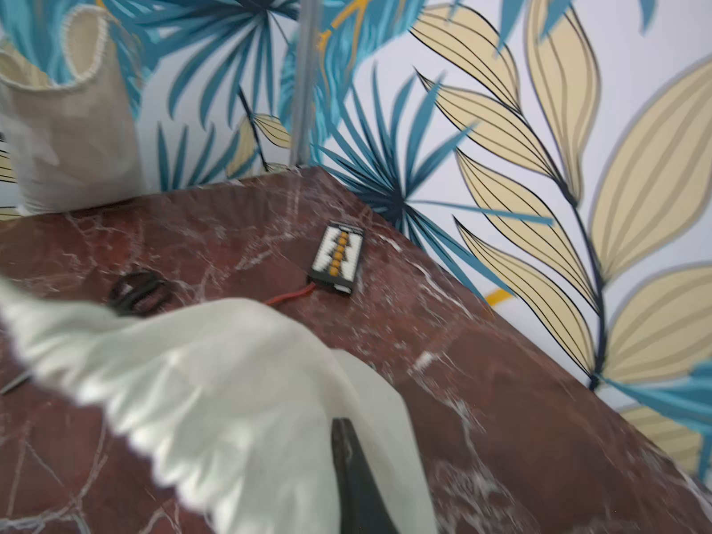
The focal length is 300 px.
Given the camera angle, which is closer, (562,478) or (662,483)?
(562,478)

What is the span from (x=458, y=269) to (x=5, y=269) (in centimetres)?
62.4

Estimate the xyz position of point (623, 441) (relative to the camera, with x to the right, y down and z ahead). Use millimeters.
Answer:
(294, 181, 371)

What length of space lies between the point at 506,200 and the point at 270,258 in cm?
34.0

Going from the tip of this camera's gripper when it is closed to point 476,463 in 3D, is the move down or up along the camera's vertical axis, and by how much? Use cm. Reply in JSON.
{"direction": "down", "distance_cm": 13.0}

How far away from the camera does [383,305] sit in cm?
43.2

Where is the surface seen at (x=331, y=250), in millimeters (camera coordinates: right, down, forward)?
(-40, -25, 463)

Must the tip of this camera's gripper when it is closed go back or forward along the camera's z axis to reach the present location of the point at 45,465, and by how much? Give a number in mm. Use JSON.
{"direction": "forward", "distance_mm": 123}

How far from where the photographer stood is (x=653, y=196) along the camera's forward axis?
0.332 meters

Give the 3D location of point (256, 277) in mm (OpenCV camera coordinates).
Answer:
(-142, 14, 410)

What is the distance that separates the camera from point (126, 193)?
1.453 ft

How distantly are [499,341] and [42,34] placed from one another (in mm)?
724

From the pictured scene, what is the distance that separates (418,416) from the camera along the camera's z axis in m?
0.330

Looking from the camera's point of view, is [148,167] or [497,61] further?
[148,167]

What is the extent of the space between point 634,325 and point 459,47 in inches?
14.87

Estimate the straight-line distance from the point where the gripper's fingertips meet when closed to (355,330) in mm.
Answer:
294

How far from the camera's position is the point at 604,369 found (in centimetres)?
40.6

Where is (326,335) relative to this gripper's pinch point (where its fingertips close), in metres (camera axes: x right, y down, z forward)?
(-0.028, 0.030, 0.277)

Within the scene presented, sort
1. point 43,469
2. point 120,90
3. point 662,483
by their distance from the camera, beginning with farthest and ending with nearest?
1. point 662,483
2. point 120,90
3. point 43,469

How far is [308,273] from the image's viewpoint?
441mm

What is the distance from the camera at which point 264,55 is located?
558mm

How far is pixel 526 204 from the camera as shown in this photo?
413 mm

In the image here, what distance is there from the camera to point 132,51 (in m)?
0.420

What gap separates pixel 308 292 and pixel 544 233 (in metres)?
0.313

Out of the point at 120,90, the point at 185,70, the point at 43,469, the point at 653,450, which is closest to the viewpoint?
the point at 43,469

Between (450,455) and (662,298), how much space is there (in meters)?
0.270

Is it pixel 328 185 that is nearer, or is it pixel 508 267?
pixel 508 267
